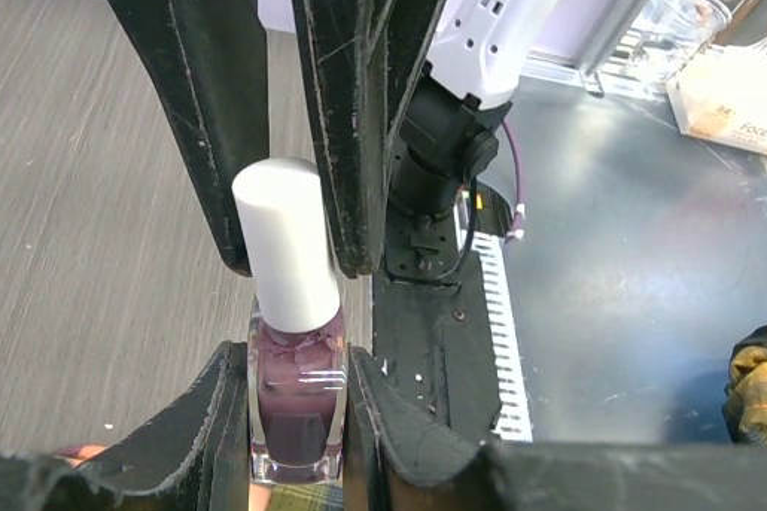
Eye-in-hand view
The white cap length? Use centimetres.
It's about 3.3 centimetres long.

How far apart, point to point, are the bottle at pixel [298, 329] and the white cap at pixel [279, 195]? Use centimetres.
Estimated: 2.9 centimetres.

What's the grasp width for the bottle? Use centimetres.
I'd estimate 1.9 centimetres.

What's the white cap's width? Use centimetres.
About 1.5 centimetres across.

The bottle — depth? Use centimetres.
Depth: 11.4 centimetres.

